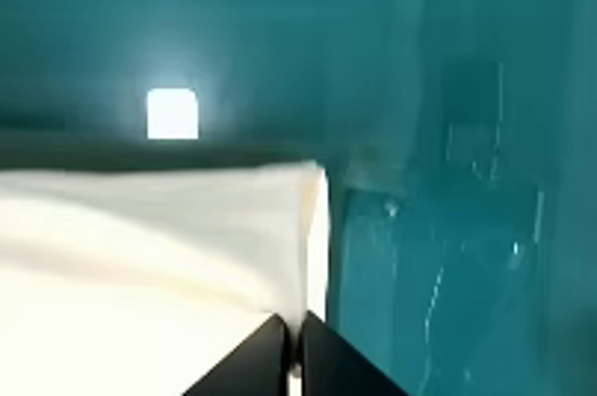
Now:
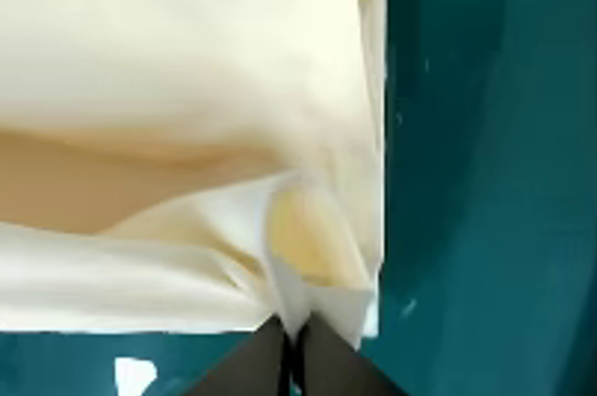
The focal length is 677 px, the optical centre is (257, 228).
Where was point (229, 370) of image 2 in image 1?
on the gripper
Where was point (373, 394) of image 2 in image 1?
on the gripper
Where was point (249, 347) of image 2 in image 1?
on the gripper
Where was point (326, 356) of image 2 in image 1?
on the gripper
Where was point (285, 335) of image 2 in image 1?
on the gripper
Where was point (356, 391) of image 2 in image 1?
on the gripper
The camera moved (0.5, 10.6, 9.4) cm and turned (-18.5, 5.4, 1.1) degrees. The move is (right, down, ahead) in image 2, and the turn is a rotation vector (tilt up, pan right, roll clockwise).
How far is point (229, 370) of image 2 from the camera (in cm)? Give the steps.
Match in image 1: it moves with the camera, so can't triangulate
Depth by eye ≈ 13.0 cm
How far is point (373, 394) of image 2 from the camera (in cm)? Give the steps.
Match in image 1: it moves with the camera, so can't triangulate
Depth by eye ≈ 11.9 cm
